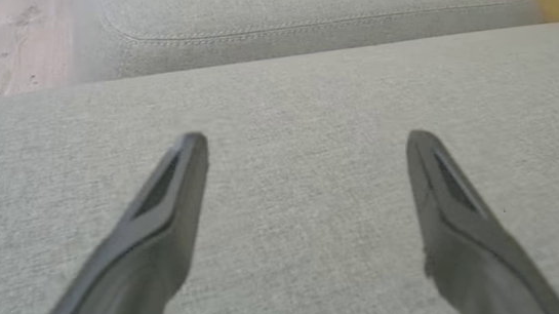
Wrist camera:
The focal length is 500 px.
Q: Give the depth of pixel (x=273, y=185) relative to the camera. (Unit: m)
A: The depth is 0.222 m.
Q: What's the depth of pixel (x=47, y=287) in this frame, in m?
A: Looks like 0.180 m.
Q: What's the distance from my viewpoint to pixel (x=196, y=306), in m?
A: I'd say 0.173 m.
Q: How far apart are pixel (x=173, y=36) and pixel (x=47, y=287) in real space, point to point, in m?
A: They're about 0.337 m apart.
